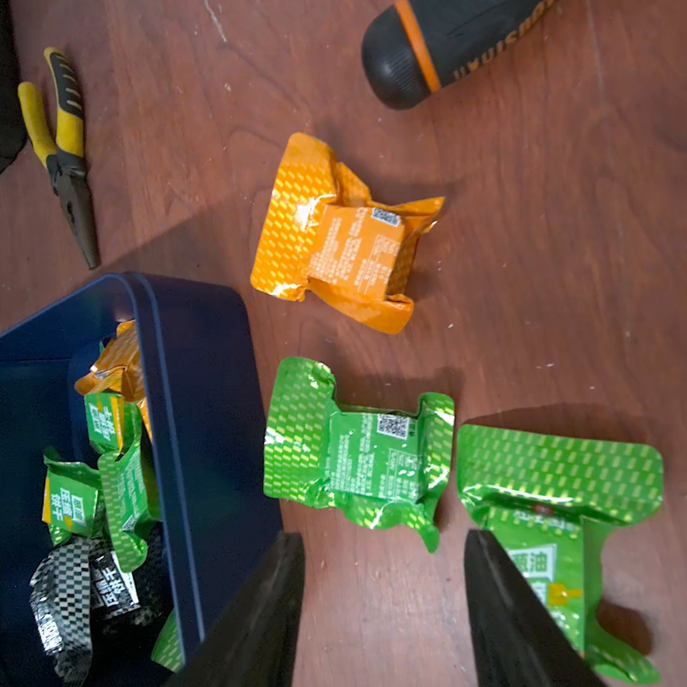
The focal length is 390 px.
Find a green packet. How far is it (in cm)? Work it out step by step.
Position in the image: (365, 461)
Opposite edges: (266, 428), (448, 476)
Apparent size = sqrt((448 - 266)^2 + (476 - 428)^2) = 188 px
True size ≈ 7.8 cm
Distance from the camera = focal length * true size / apparent size = 390 * 7.8 / 188 = 16.2 cm
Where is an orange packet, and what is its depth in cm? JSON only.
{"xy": [338, 241], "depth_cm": 16.4}
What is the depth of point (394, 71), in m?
0.141
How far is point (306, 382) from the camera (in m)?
0.166
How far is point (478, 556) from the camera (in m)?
0.088
